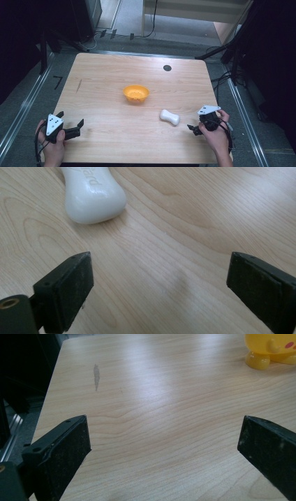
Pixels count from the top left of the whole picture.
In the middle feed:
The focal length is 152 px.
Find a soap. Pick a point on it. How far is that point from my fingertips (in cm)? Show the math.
Where the fingertips would meet: at (159, 259), depth ≈ 11.2 cm
Soap: at (92, 194), depth ≈ 11.9 cm
Ahead = object depth − fingertip depth = 11.9 − 11.2 = 0.7 cm
Right of the fingertips ≈ -5.2 cm
Down from the fingertips ≈ -5.1 cm
Total distance = √(ahead² + right² + down²) = √(0.7² + (-5.2)² + (-5.1)²) = 7.3 cm
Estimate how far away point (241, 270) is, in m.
0.08
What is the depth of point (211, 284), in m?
0.14
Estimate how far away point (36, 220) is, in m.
0.14
